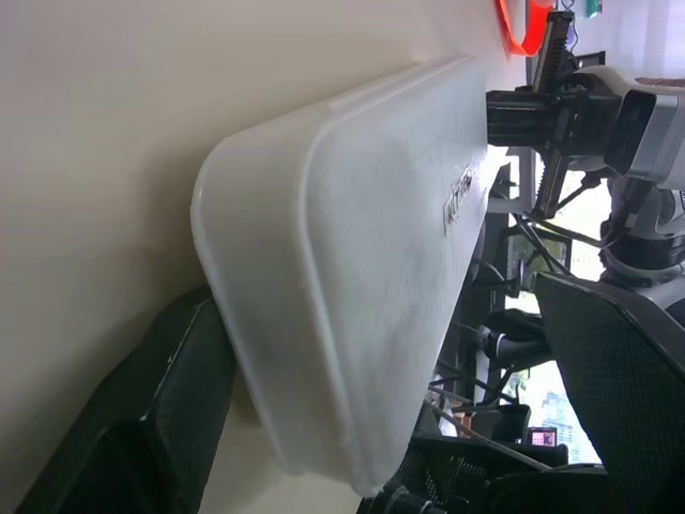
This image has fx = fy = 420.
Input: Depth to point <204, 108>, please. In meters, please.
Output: 0.087 meters
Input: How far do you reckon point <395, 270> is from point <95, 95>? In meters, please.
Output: 0.065 meters
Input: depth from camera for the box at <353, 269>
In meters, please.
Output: 0.074 meters
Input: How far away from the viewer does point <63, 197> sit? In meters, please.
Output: 0.067 meters
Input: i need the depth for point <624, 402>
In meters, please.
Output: 0.068 meters
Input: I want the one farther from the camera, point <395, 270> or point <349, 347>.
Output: Point <395, 270>
